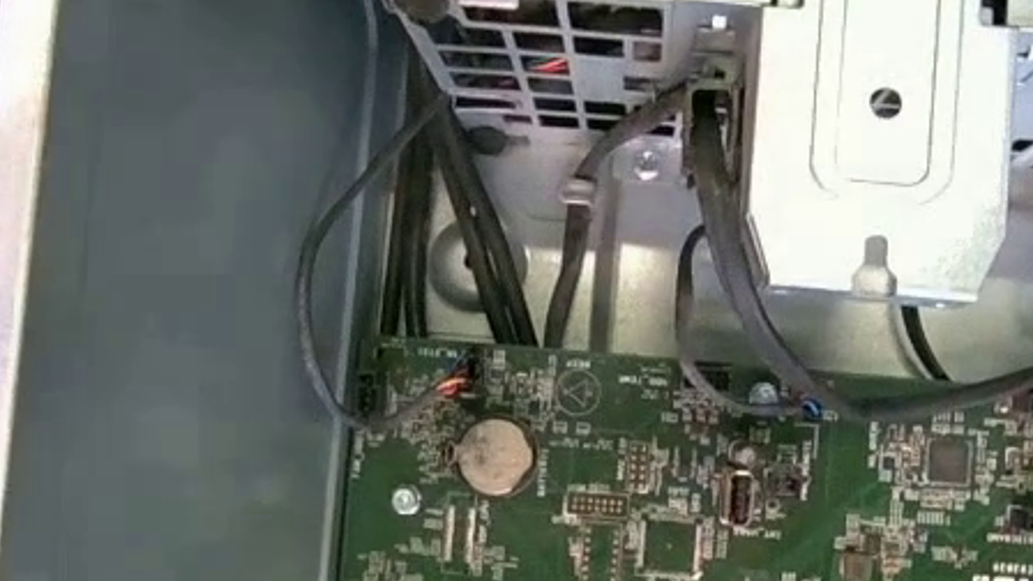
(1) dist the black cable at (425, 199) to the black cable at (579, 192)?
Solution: 5 centimetres
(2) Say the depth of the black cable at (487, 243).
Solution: 26 centimetres
